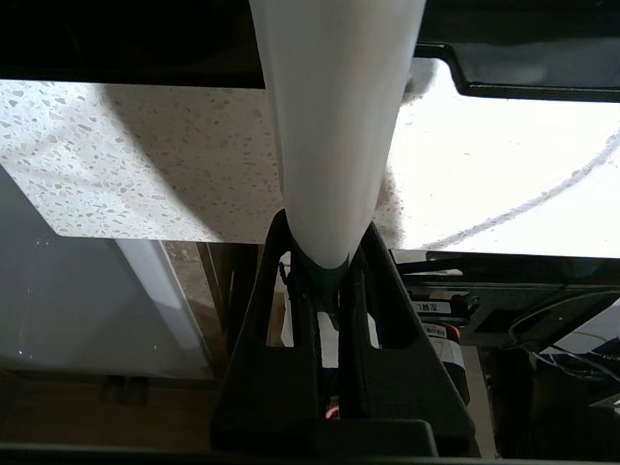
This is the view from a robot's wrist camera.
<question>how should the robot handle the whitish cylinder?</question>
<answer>grip it gently but firmly and keep it steady so it doesn't slip or bump the counter.</answer>
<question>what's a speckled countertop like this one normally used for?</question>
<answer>it's normally used as a flat work surface for setting things down or preparing stuff on.</answer>
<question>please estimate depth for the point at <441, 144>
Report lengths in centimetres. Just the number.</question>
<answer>19.5</answer>
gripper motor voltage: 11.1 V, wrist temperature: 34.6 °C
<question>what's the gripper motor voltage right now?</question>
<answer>it's 11.1 V</answer>
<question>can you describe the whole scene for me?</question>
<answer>a black two-fingered gripper is at the bottom, with a whitish cylinder that has a dark green end at its fingers. behind it is a pale speckled counter with shadows and a curved grey streak, and there are black glossy things along the top. below the counter edge there's a grey panel on the left and dark clutter with some cables on the right.</answer>
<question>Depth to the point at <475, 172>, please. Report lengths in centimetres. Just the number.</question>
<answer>21.1</answer>
